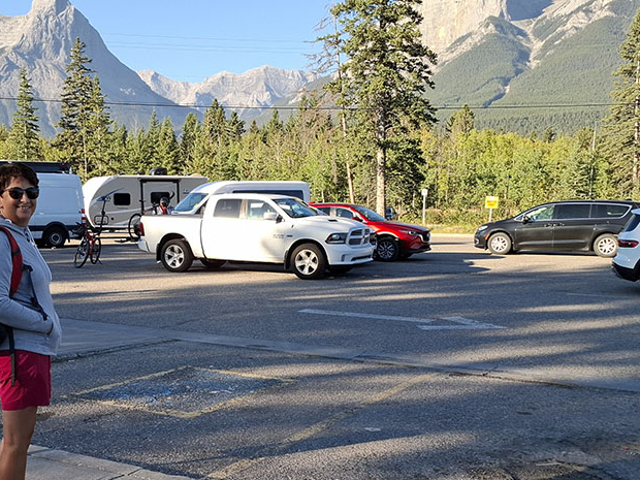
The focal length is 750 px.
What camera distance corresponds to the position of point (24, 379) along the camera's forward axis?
333 cm

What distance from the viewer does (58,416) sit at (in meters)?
5.80

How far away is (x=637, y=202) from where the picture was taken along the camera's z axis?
24.9m

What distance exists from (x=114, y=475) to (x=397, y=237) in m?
17.2

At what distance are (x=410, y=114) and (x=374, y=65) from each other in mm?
3238

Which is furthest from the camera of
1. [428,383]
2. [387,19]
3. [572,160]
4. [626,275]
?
[572,160]

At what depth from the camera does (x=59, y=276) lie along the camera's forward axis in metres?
16.7

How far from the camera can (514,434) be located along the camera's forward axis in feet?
19.1

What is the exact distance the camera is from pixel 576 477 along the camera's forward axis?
16.1 feet

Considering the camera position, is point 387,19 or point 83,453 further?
point 387,19

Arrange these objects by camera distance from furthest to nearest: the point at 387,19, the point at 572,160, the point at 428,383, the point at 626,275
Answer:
1. the point at 572,160
2. the point at 387,19
3. the point at 626,275
4. the point at 428,383

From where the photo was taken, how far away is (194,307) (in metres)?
12.1

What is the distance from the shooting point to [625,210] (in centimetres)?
2338

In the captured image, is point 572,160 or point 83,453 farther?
point 572,160

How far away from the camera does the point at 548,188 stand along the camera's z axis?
78.6 m

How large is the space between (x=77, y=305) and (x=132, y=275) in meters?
4.80

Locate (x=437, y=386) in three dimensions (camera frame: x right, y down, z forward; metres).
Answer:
(1.10, 1.40, 7.29)

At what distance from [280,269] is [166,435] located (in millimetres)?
11942

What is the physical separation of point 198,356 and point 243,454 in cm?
334

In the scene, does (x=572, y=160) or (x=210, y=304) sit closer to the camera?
(x=210, y=304)

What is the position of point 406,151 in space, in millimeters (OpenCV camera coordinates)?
(4653, -4877, 42119)

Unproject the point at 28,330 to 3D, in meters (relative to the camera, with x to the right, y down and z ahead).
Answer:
(-1.35, 0.42, 3.36)

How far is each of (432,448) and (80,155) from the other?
72801 millimetres
